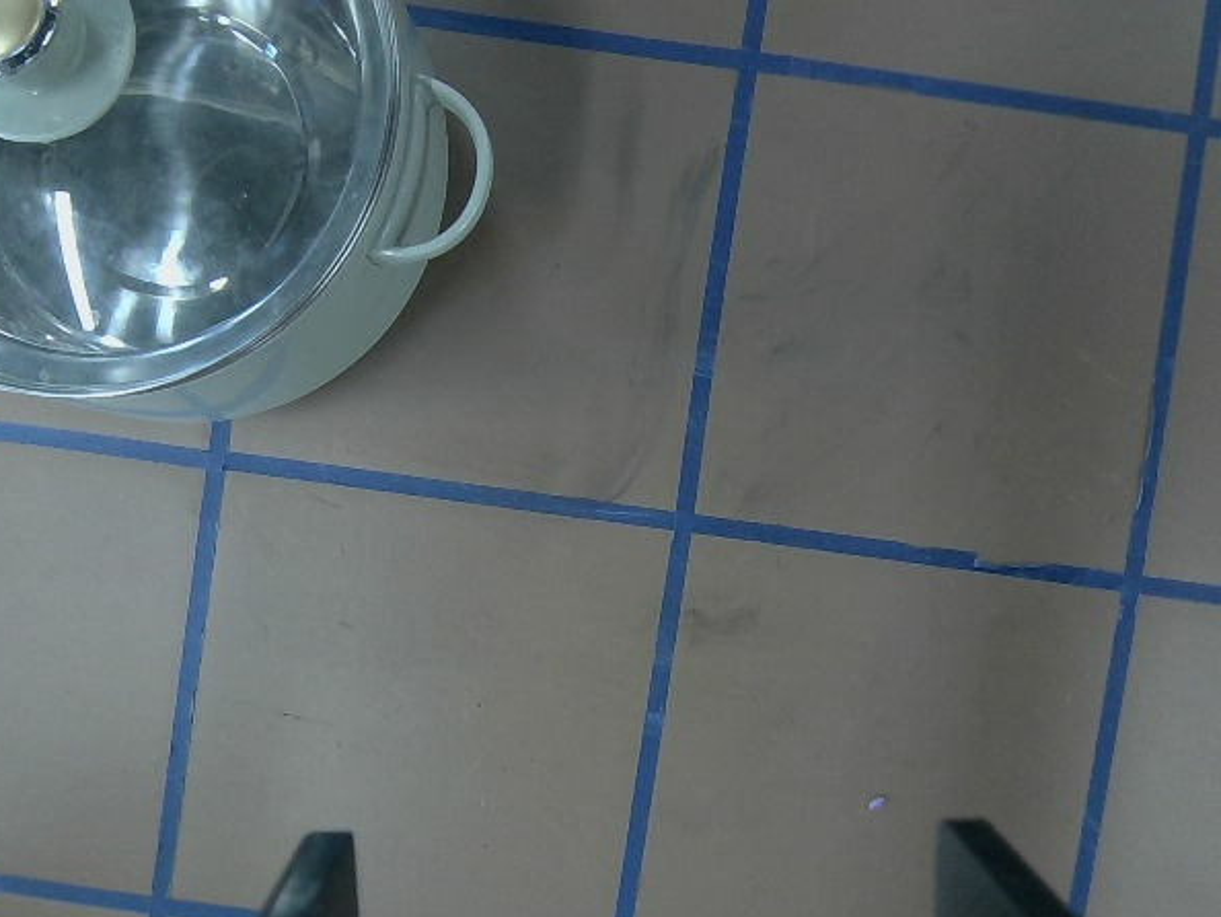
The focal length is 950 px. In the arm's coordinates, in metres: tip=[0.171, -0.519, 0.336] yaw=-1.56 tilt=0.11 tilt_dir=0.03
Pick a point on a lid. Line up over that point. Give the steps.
Lid: at (103, 262)
Where the gripper would land: (595, 615)
Error right in the picture ≈ -0.210 m
Error up in the picture ≈ 0.164 m
Picture right, in the arm's axes = (cos(yaw), sin(yaw)) = (cos(-1.56), sin(-1.56)) = (0.011, -1.000)
Picture up, in the arm's axes = (-sin(yaw), cos(yaw)) = (1.000, 0.011)
Move = error right × picture right + error up × picture up = -0.210 × (0.011, -1.000) + 0.164 × (1.000, 0.011) = (0.162, 0.212) m
Target = tip + move = (0.171, -0.519) + (0.162, 0.212) = (0.333, -0.307) m
Distance to move = √(0.162² + 0.212²) = 0.267 m
Lined up already (within 0.02 m)? 0.267 ≥ 0.02, so no
